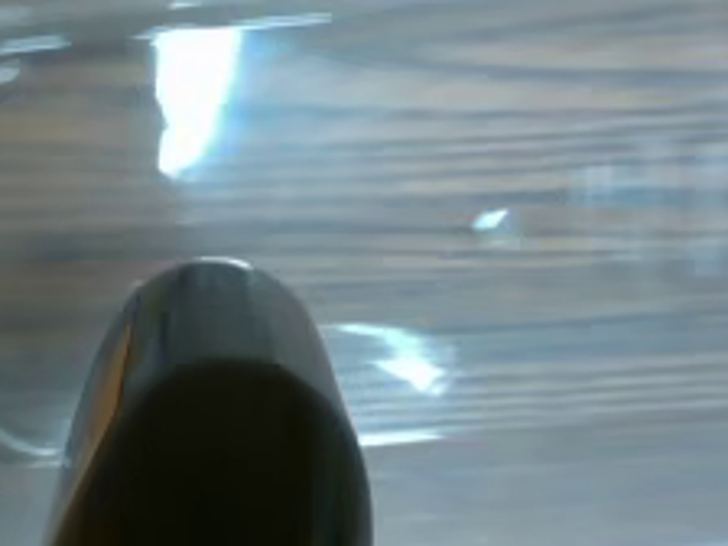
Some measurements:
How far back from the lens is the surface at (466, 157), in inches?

~11.1in

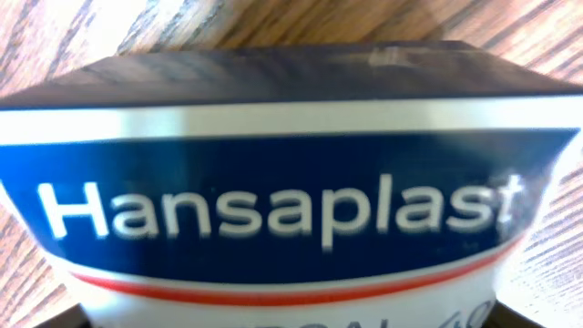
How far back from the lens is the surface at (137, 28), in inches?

~2.6in

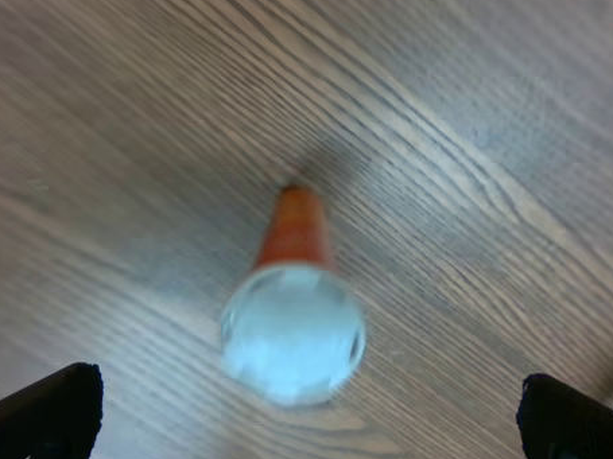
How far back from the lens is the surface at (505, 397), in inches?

~10.1in

